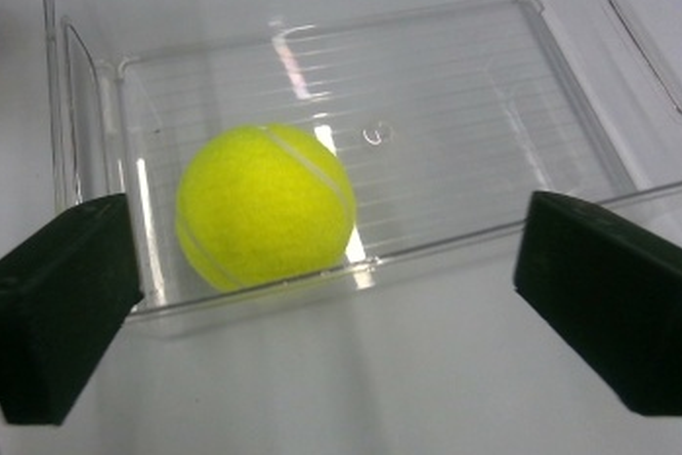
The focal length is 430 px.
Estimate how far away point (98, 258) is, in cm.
7.7
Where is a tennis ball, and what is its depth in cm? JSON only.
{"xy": [264, 196], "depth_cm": 13.4}
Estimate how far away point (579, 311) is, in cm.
7.9
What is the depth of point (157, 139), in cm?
21.8
